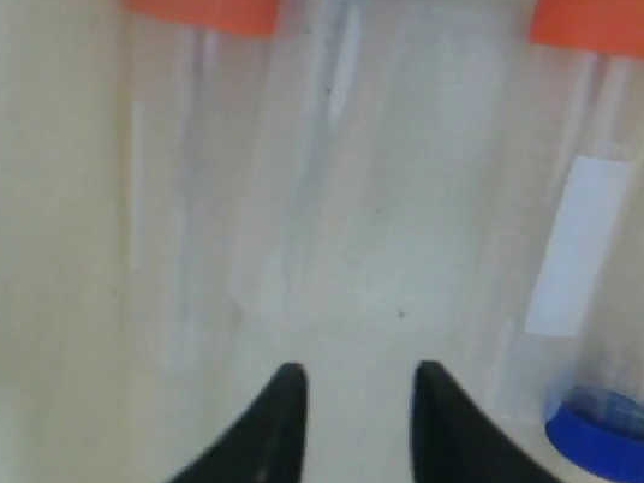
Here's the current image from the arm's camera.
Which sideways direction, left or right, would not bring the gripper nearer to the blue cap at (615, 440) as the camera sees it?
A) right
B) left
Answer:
B)
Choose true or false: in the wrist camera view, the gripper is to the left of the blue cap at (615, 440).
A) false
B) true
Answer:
B)
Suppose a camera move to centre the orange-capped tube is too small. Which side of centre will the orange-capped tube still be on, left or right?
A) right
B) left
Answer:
A)
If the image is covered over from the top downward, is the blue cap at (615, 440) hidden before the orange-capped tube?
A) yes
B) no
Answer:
B)
